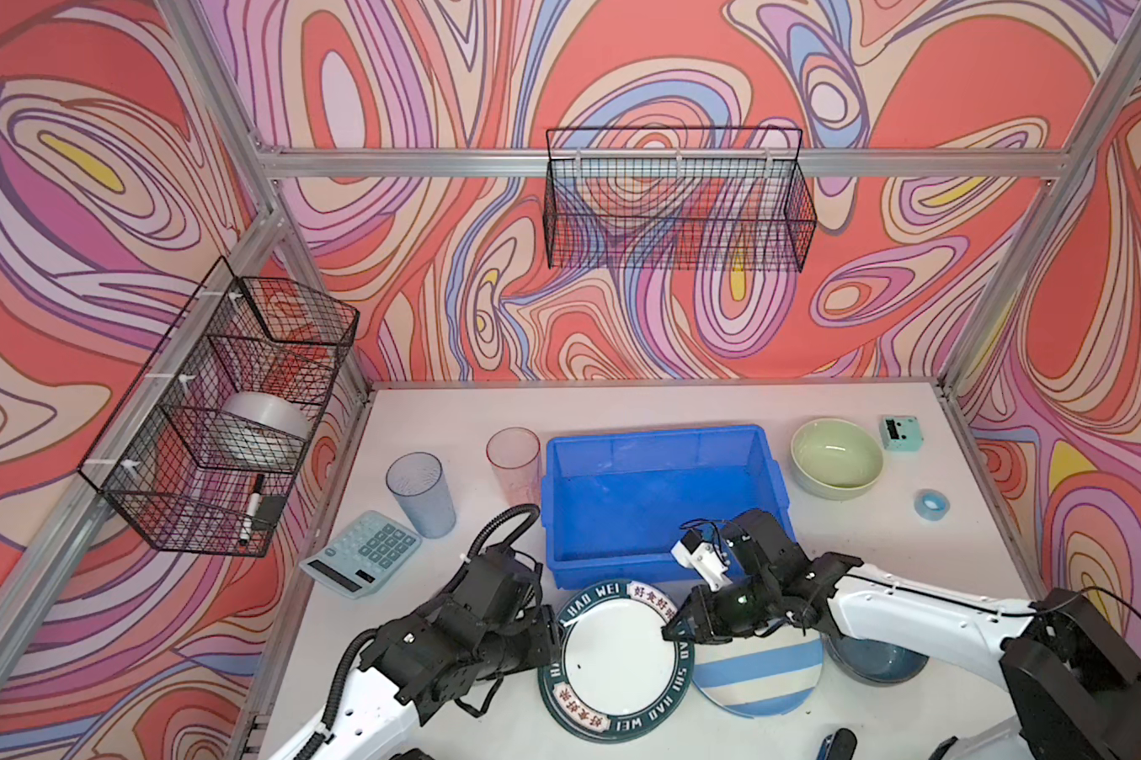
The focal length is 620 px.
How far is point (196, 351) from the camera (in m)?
0.742
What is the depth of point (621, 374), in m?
1.272
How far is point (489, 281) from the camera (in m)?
1.110
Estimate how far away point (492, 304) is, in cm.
114.4
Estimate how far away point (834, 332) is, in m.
1.206
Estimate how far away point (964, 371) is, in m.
1.249
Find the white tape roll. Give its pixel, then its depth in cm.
(253, 428), 70.8 cm
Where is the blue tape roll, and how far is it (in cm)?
(926, 512), 104.3 cm
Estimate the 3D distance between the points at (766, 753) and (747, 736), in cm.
3.3
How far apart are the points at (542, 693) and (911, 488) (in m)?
0.713
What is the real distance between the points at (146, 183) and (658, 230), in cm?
69.7
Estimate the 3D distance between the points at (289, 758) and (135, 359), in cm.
49.7
